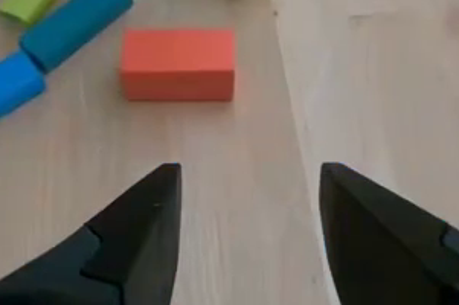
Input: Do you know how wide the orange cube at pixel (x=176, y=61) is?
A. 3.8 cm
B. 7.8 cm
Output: A. 3.8 cm
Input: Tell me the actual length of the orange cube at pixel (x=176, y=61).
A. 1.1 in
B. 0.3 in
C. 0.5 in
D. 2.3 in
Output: D. 2.3 in
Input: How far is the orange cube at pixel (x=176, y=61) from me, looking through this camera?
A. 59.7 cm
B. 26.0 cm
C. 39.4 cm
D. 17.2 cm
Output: B. 26.0 cm
